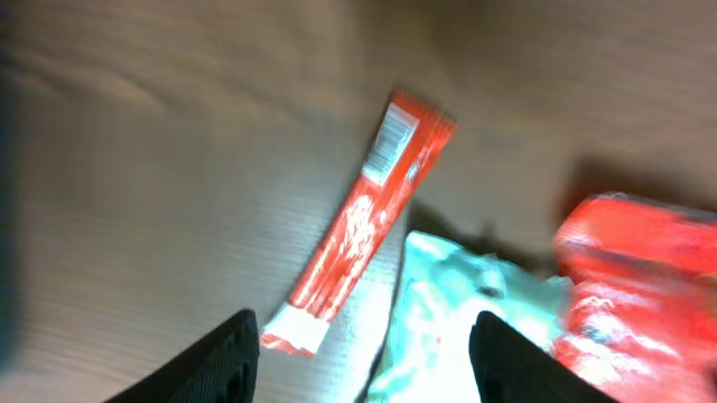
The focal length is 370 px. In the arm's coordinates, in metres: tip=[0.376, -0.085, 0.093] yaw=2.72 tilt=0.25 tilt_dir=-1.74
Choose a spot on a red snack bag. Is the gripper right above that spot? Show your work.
Red snack bag: at (417, 129)
Going straight down, the gripper lands at: (371, 227)
Error right in the image: about 0.021 m
Error up in the image: about 0.051 m
Image right, in the arm's axes = (cos(yaw), sin(yaw)) = (cos(2.72), sin(2.72)) = (-0.912, 0.409)
Image up, in the arm's axes = (-sin(yaw), cos(yaw)) = (-0.409, -0.912)
Move = error right * image right + error up * image up = 0.021 * (-0.912, 0.409) + 0.051 * (-0.409, -0.912) = (-0.040, -0.038) m
Target = tip + move = (0.376, -0.085) + (-0.040, -0.038) = (0.336, -0.123) m
Length of the move = sqrt((-0.040)^2 + (-0.038)^2) = 0.055 m
Lined up (within 0.02 m)? 0.055 >= 0.02, so no
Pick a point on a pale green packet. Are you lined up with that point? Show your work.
Pale green packet: at (456, 284)
Going straight down, the gripper lands at: (371, 227)
Error right in the image: about 0.041 m
Error up in the image: about -0.021 m
Image right, in the arm's axes = (cos(yaw), sin(yaw)) = (cos(2.72), sin(2.72)) = (-0.912, 0.409)
Image up, in the arm's axes = (-sin(yaw), cos(yaw)) = (-0.409, -0.912)
Move = error right * image right + error up * image up = 0.041 * (-0.912, 0.409) + (-0.021) * (-0.409, -0.912) = (-0.029, 0.036) m
Target = tip + move = (0.376, -0.085) + (-0.029, 0.036) = (0.347, -0.049) m
Length of the move = sqrt((-0.029)^2 + 0.036^2) = 0.046 m
Lined up (within 0.02 m)? 0.046 >= 0.02, so no
